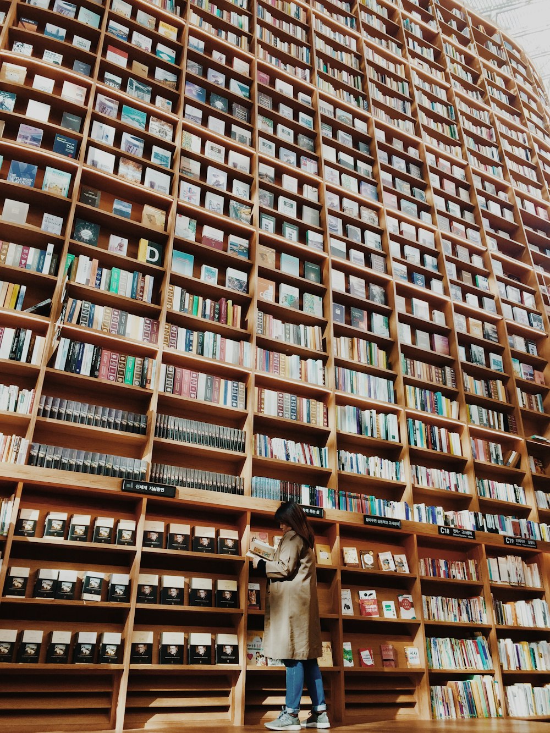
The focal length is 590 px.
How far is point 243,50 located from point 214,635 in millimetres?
5196

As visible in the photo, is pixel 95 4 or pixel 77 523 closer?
pixel 77 523

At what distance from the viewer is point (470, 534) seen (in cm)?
479

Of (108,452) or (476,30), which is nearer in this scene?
(108,452)

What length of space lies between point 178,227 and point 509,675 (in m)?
4.42

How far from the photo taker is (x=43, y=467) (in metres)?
3.34

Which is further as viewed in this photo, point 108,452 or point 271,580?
point 108,452

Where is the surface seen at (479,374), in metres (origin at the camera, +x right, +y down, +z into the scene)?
(2.08, 0.08, 6.02)

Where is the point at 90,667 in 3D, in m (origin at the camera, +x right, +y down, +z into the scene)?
(-0.96, 1.57, 3.09)

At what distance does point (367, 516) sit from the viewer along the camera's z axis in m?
4.30

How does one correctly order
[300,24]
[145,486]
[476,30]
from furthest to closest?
[476,30], [300,24], [145,486]

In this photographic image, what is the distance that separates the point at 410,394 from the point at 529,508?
1.65 m

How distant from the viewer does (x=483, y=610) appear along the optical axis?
466 centimetres

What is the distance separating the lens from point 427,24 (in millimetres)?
8000

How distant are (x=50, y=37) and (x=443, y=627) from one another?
5.49 meters

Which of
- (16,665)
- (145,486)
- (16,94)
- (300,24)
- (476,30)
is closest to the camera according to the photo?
(16,665)

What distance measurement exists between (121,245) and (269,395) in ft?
5.04

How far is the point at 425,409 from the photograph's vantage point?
17.2ft

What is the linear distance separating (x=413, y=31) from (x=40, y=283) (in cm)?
649

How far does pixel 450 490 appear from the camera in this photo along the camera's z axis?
5066 millimetres

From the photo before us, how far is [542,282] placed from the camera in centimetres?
714

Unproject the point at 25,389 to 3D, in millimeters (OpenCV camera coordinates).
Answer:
(-1535, 142, 3654)

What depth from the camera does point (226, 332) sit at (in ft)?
14.9
